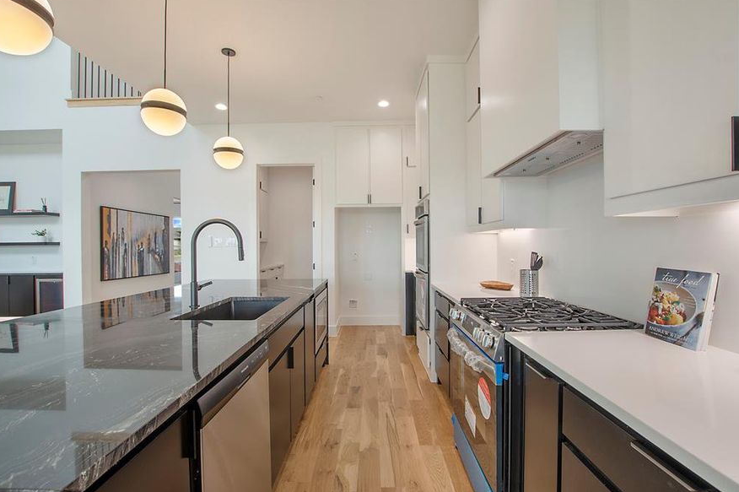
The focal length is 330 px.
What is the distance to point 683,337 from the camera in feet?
3.52

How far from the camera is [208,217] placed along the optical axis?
463 centimetres

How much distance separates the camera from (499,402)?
1.30 metres

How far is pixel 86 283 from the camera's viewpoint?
4.61 m

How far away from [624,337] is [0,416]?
1.70m

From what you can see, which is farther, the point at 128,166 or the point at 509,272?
the point at 128,166

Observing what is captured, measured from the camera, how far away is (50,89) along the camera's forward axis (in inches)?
177

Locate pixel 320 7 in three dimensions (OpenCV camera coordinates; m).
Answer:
(-0.34, -1.70, 2.37)

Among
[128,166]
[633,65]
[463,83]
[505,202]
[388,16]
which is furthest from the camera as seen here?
[128,166]

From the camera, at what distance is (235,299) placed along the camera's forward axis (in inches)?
81.4

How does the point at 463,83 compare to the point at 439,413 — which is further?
the point at 463,83

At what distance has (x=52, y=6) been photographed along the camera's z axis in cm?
241

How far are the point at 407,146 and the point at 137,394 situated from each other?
4288mm

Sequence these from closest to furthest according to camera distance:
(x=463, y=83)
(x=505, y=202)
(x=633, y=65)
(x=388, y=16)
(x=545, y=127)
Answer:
(x=633, y=65) → (x=545, y=127) → (x=505, y=202) → (x=388, y=16) → (x=463, y=83)

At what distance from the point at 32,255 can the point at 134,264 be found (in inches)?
50.7

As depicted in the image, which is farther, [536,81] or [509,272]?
[509,272]

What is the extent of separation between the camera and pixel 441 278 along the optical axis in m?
2.90

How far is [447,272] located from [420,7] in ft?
6.66

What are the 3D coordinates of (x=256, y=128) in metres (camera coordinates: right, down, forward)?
(-1.55, -1.61, 4.59)

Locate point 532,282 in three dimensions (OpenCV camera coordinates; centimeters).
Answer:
(105, 23, 212)

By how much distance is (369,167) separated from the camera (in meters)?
4.53

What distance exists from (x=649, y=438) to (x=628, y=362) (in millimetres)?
390

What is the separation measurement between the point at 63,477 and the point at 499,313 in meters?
1.52
